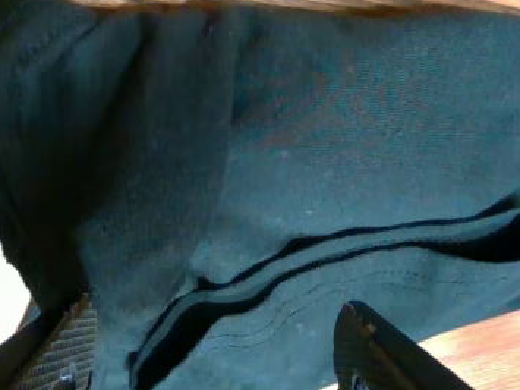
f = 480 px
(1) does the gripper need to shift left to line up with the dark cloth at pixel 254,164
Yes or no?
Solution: no
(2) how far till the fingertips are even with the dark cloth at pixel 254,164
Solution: 50 millimetres
